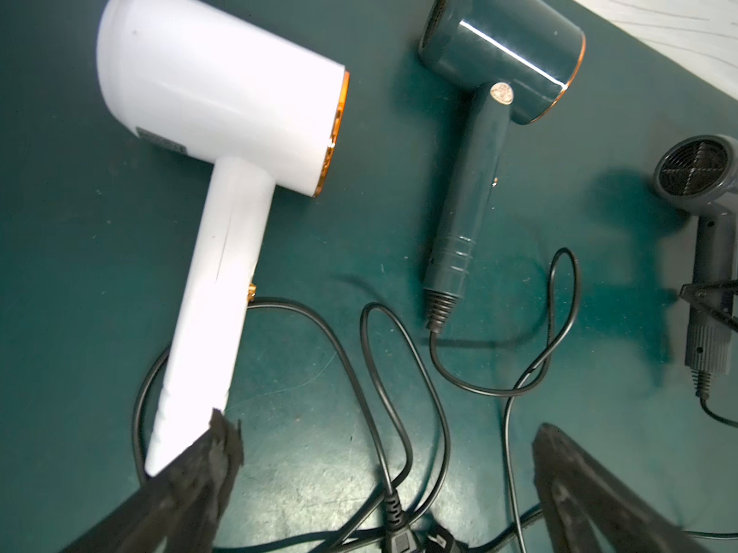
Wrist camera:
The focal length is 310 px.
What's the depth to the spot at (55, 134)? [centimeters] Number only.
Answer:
18.6
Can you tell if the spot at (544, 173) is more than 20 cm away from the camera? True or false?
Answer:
True
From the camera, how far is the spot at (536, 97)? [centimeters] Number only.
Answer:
23.5
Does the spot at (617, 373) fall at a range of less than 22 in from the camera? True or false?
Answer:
True
